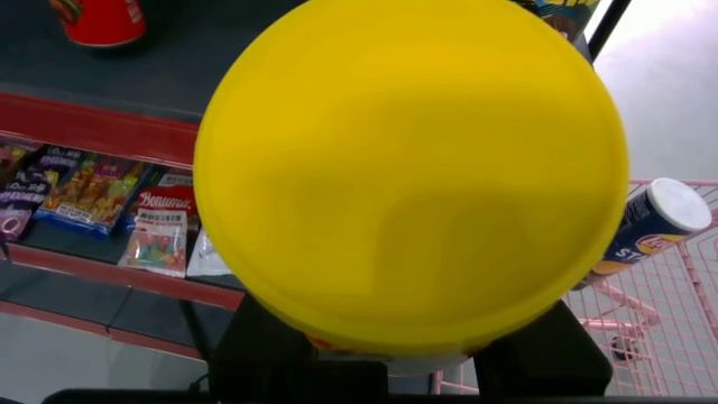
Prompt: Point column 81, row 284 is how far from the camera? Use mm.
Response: Maybe 1053 mm.

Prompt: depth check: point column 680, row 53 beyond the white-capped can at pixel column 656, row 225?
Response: yes

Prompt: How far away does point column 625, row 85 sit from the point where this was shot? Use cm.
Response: Close to 189 cm.

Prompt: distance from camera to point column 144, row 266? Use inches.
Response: Looks like 26 in.

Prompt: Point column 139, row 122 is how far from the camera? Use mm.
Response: Estimated at 300 mm.

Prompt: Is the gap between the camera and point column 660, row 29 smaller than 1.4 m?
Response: no

